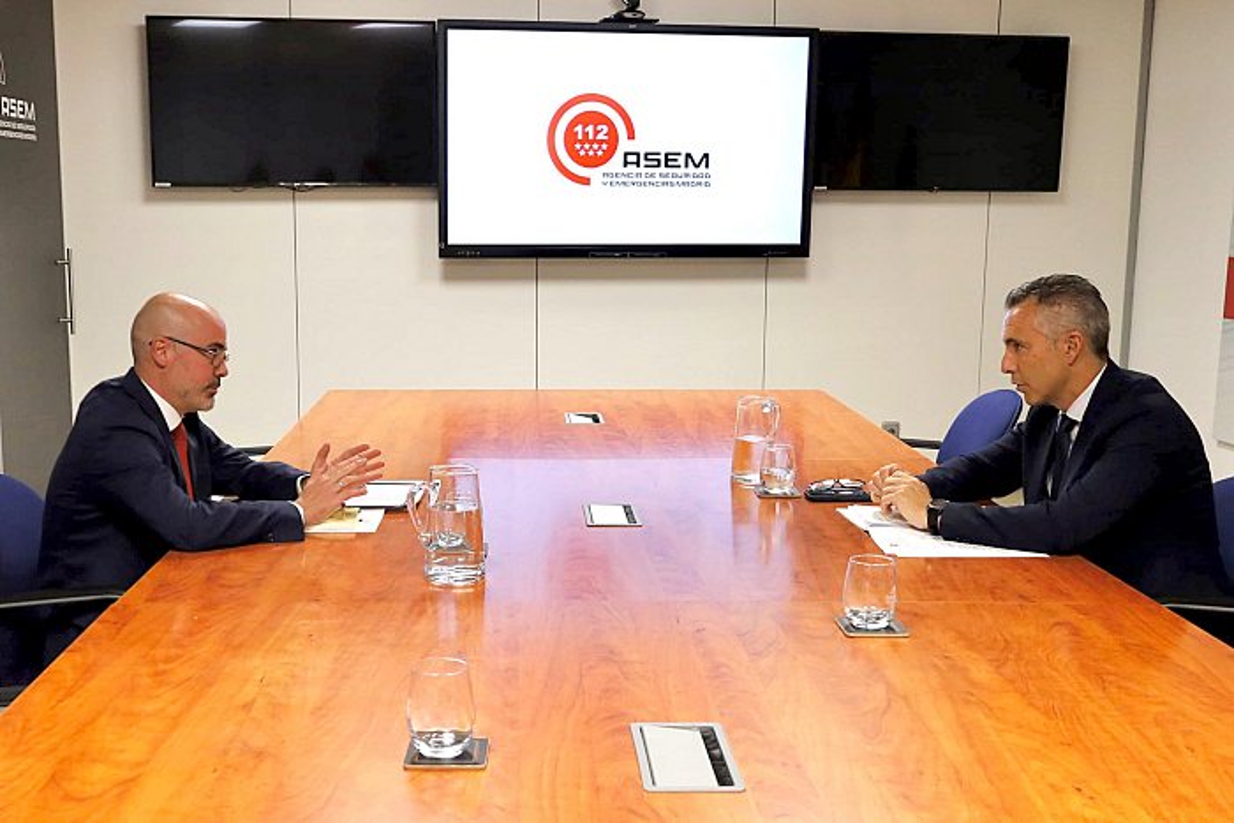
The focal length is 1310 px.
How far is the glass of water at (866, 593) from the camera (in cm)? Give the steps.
Opposite edges: (869, 554), (869, 632)
Real span ≈ 13.3 cm
Span in the image = 632 − 554 = 78 px
Distance = focal length × real span ÷ span in the image = 1310 × 13.3 ÷ 78 = 223.4 cm
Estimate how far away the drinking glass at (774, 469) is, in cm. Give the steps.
Opposite edges: (777, 440), (777, 497)
Real span ≈ 14.1 cm
Span in the image = 497 − 440 = 57 px
Distance = focal length × real span ÷ span in the image = 1310 × 14.1 ÷ 57 = 324.1 cm
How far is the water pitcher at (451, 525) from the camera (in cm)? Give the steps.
Opposite edges: (439, 464), (453, 587)
Real span ≈ 23.7 cm
Span in the image = √((453 − 439)² + (587 − 464)²) = 124 px
Distance = focal length × real span ÷ span in the image = 1310 × 23.7 ÷ 124 = 250.4 cm
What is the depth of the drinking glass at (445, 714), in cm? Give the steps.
Opposite edges: (441, 655), (440, 760)
Real span ≈ 13.3 cm
Span in the image = √((441 − 440)² + (760 − 655)²) = 105 px
Distance = focal length × real span ÷ span in the image = 1310 × 13.3 ÷ 105 = 165.9 cm
